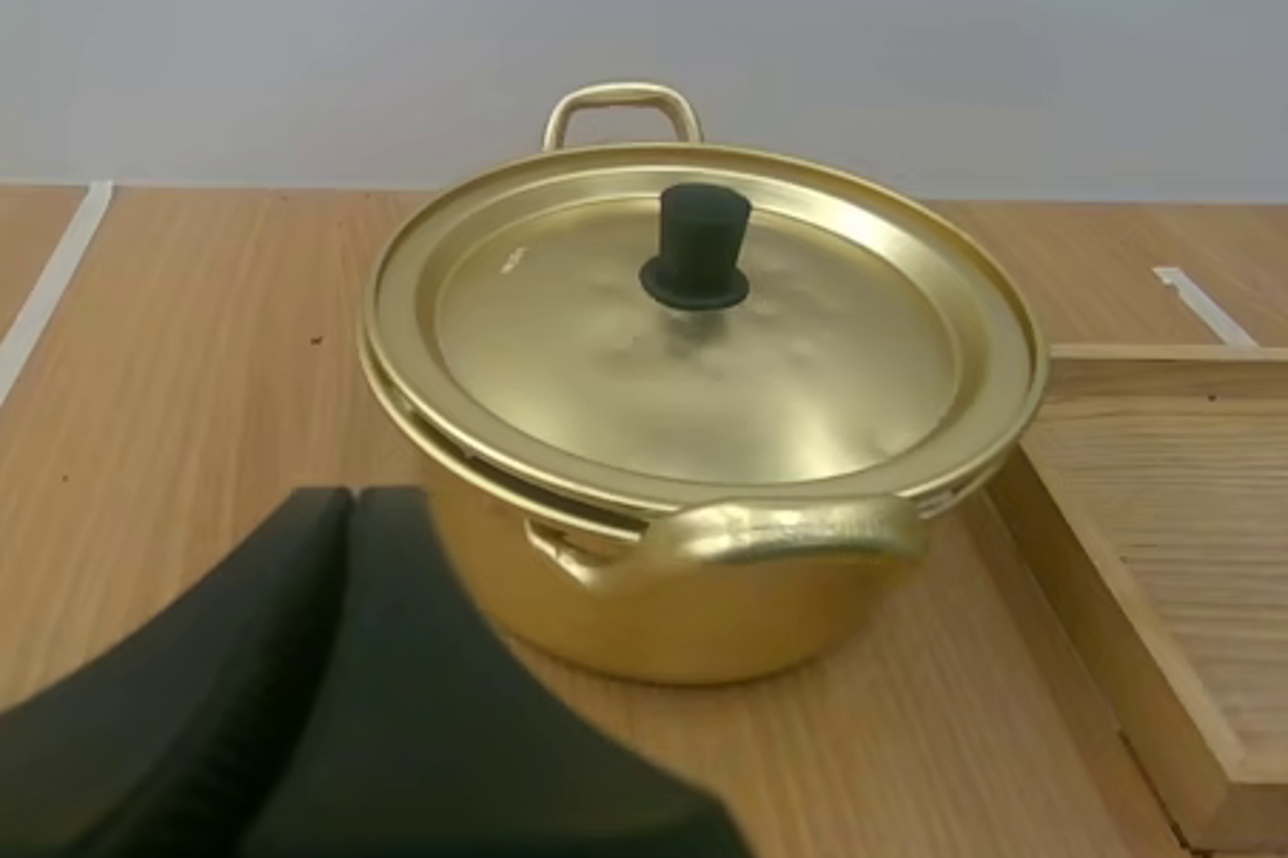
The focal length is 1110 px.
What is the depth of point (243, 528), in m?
0.317
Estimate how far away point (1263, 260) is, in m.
0.466
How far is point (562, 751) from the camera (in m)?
0.070
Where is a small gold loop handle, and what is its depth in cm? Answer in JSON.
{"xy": [881, 525], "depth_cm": 19.9}
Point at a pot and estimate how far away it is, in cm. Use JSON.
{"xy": [696, 377], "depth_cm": 25.8}
